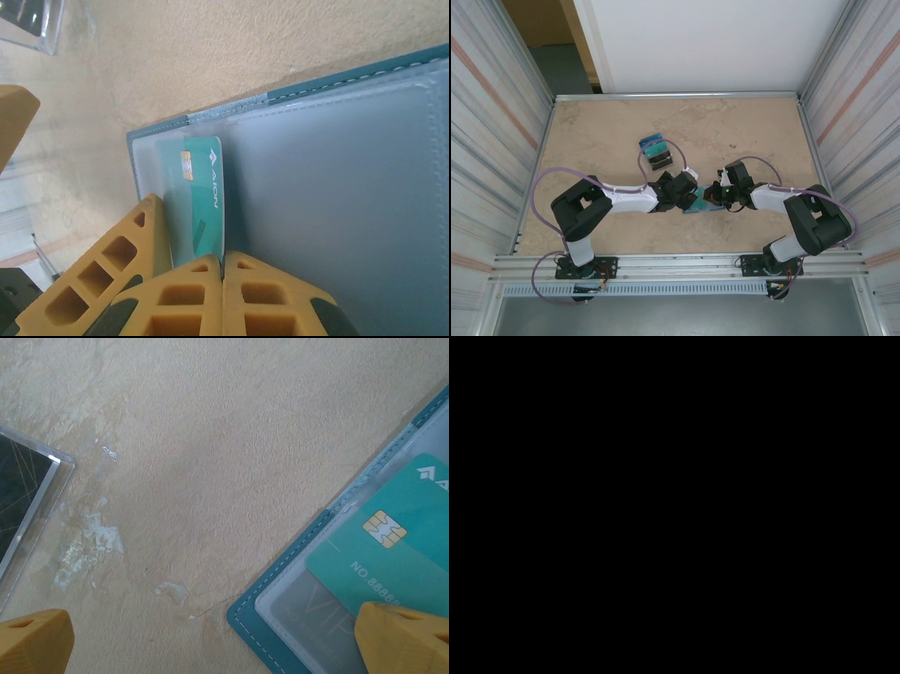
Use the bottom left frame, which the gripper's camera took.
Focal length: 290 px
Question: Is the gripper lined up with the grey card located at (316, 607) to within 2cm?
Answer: No.

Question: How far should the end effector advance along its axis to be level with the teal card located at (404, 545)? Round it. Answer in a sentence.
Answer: Only counting the approach direction, the teal card located at (404, 545) is forward of the fingertip plane by 1cm.

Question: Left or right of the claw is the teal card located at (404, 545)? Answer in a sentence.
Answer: From the hand's current position, the teal card located at (404, 545) is to the right.

